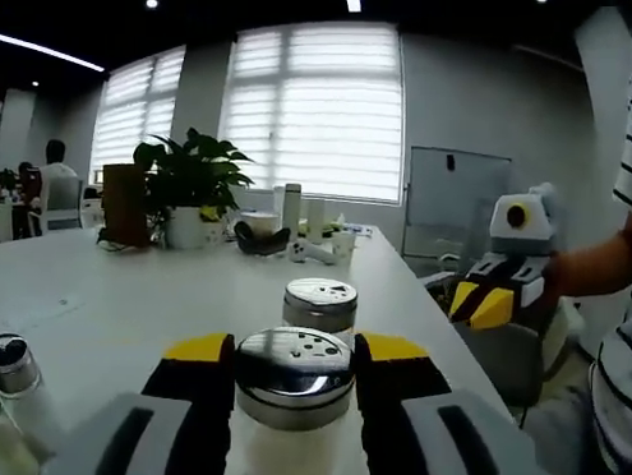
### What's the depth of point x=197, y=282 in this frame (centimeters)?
48.7 cm

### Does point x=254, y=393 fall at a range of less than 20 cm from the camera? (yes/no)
yes

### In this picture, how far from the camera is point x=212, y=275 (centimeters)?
54.3 cm

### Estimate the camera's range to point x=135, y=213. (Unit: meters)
0.653 m

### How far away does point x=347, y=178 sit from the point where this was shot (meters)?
2.238 m

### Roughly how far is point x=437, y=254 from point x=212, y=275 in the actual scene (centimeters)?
178.6 cm

